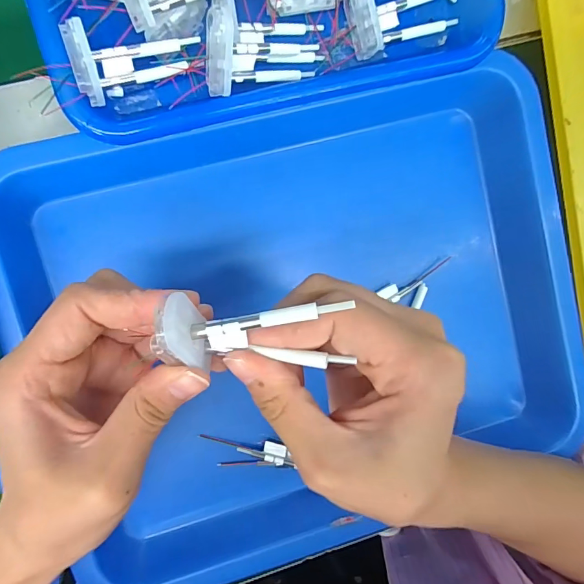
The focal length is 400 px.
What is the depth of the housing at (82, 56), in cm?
19.2
